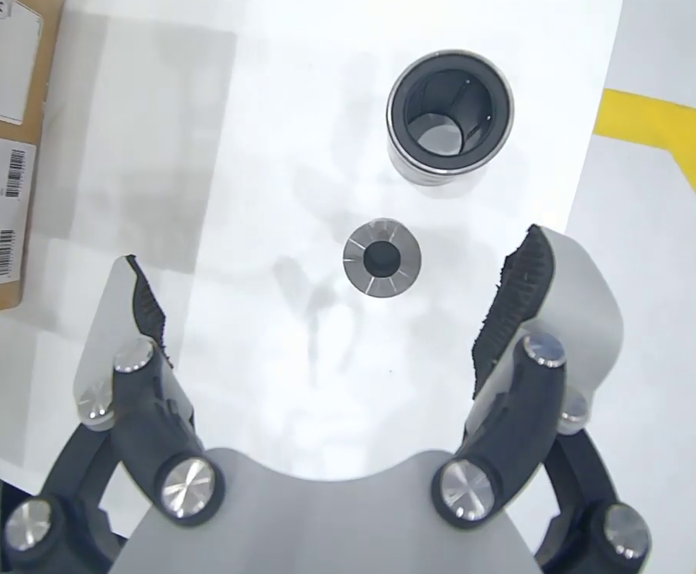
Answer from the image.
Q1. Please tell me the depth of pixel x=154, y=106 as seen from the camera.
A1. approx. 22.6 centimetres

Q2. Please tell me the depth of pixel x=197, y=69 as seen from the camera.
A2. approx. 21.7 centimetres

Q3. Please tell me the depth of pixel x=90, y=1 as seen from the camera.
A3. approx. 21.7 centimetres

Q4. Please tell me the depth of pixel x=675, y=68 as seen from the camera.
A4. approx. 66.1 centimetres

